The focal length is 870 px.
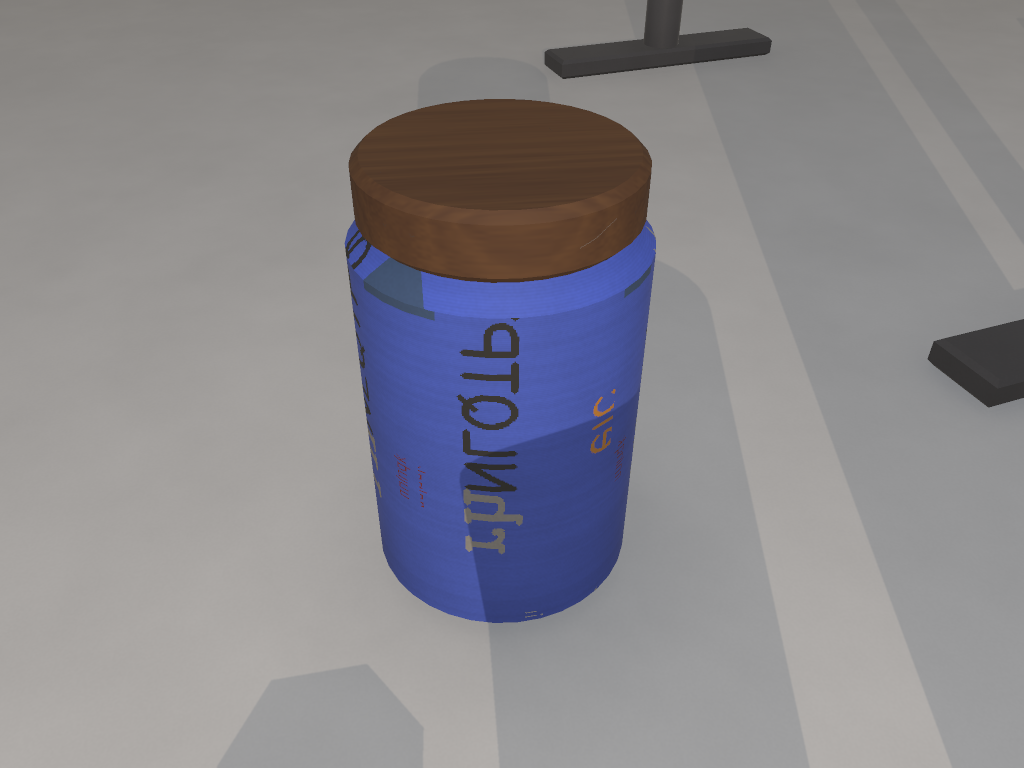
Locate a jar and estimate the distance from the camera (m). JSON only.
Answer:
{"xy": [501, 346], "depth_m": 0.169}

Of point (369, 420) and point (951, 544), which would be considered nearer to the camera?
point (369, 420)

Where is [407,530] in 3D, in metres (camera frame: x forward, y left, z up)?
(0.212, 0.025, -0.036)

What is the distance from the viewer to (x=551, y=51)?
584mm

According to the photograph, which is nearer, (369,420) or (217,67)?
(369,420)

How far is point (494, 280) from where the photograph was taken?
16.4cm

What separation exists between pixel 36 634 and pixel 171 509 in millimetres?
49

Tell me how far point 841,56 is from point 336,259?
1.404 feet

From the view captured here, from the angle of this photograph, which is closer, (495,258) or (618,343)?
(495,258)

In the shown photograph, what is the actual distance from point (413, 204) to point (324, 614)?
120mm

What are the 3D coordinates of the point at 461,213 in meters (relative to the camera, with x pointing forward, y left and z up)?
(0.157, 0.009, 0.031)

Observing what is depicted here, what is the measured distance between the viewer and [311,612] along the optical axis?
230 mm

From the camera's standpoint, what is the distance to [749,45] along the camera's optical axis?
0.609m

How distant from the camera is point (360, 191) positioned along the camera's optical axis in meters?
0.169

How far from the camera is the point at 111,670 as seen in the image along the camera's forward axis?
21.6 centimetres

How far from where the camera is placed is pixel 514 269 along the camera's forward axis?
0.162 m

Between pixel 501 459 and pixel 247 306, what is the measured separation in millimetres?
199

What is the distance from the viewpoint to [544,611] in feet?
0.722
